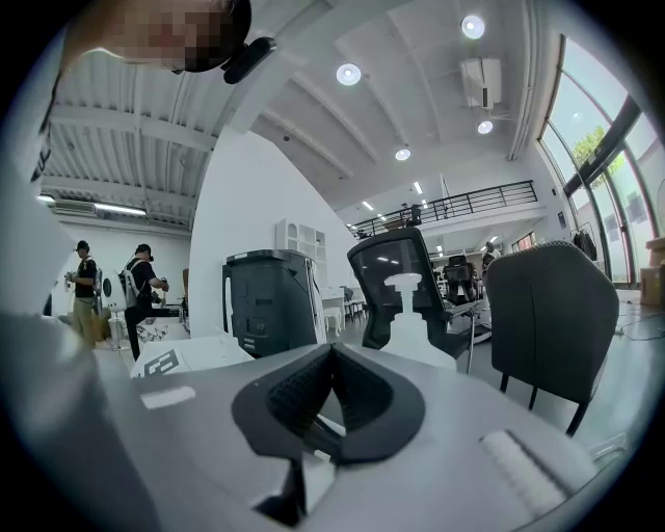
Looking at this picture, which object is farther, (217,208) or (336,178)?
(336,178)

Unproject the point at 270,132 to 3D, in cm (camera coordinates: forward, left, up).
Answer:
(383.1, 194.0, 416.0)

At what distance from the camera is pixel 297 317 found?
3.234ft

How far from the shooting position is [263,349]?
857 millimetres

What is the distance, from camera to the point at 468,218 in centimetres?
405.7

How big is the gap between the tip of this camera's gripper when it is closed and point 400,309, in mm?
695

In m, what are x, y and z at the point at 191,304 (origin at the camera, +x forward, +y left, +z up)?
(0.865, 0.990, -0.274)

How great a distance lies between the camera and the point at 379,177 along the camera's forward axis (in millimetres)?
5905

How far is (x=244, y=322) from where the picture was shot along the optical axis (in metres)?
0.924

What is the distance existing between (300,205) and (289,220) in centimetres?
67.7

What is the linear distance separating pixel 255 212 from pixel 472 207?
635.3 centimetres

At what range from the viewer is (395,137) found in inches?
177.54

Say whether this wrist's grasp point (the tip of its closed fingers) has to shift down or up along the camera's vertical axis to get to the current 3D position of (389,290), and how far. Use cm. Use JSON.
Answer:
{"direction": "down", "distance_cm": 6.4}

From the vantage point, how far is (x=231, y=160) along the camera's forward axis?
3.729ft

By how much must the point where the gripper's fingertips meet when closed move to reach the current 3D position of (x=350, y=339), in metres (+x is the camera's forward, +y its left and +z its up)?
(2.101, -0.271, -1.042)

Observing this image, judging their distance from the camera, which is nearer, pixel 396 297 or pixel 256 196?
pixel 396 297

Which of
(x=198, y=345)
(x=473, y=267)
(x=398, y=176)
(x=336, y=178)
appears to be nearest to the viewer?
(x=198, y=345)

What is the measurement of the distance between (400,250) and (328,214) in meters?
3.232

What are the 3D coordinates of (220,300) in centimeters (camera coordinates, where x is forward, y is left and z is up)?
(100.6, 83.1, -25.9)

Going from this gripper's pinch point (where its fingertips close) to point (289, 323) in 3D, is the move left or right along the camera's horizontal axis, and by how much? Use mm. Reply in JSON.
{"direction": "left", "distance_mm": 263}

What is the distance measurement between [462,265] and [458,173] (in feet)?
16.916

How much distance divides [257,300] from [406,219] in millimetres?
6149

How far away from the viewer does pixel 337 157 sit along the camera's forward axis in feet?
17.897

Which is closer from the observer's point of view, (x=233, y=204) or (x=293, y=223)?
(x=233, y=204)

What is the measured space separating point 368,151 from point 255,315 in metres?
6.497

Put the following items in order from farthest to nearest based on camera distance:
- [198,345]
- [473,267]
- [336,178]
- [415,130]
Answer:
[336,178], [415,130], [473,267], [198,345]

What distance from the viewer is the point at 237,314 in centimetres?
96.1
